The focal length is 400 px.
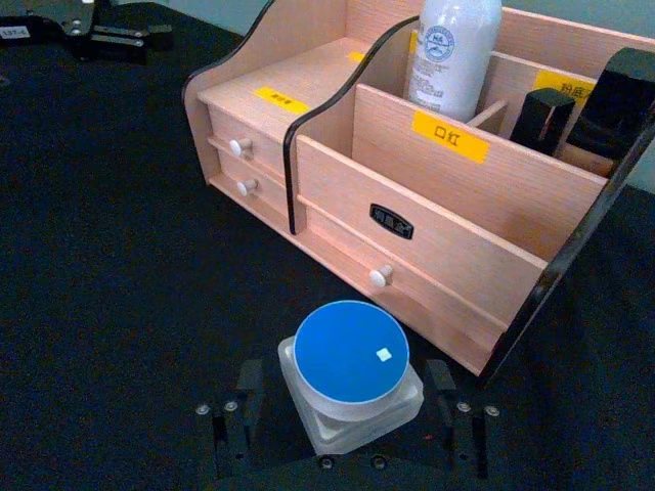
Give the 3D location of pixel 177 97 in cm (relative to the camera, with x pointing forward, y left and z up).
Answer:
(48.1, 17.7, 17.8)

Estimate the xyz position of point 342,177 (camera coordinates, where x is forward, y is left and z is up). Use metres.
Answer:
(0.240, -0.010, 0.041)

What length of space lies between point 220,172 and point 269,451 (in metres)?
0.24

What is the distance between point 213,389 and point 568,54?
31.4cm

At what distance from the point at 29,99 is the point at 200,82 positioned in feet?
1.02

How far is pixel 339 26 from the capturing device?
14.96 inches

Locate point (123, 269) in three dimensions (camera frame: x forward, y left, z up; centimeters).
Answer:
(29.5, 14.8, -1.7)

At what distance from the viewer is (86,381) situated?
236 mm

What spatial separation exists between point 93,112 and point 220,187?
0.743ft

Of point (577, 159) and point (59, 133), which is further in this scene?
point (59, 133)

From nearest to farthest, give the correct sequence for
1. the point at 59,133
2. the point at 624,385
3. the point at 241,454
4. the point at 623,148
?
the point at 241,454 < the point at 623,148 < the point at 624,385 < the point at 59,133

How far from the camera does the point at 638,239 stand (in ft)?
1.01

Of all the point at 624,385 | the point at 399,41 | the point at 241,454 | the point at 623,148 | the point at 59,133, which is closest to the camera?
the point at 241,454

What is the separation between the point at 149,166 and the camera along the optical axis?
383 millimetres

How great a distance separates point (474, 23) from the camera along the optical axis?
0.697ft

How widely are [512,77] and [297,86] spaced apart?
154 millimetres

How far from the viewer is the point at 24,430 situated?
8.57 inches

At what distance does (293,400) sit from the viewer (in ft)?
0.69

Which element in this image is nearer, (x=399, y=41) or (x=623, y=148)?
(x=623, y=148)

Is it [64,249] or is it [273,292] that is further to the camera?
[64,249]

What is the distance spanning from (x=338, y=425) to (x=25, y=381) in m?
0.19

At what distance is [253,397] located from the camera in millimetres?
141

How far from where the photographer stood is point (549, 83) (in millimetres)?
240
